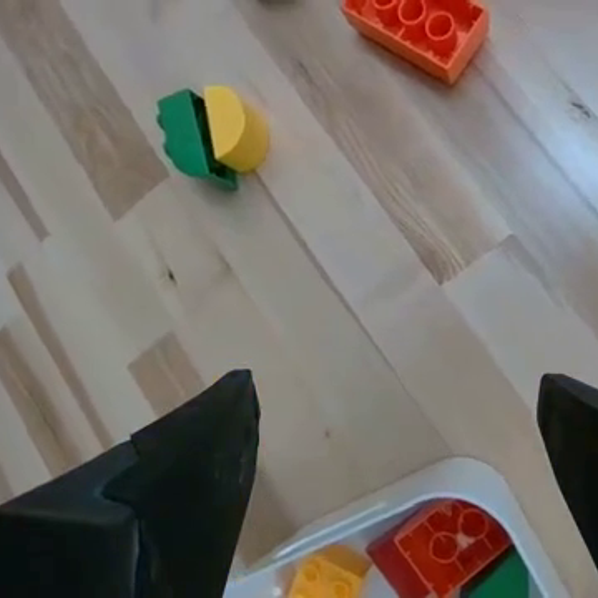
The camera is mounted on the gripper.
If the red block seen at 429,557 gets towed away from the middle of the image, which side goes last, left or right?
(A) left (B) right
A
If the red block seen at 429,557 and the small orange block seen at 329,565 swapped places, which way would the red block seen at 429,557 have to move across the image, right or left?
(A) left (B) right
A
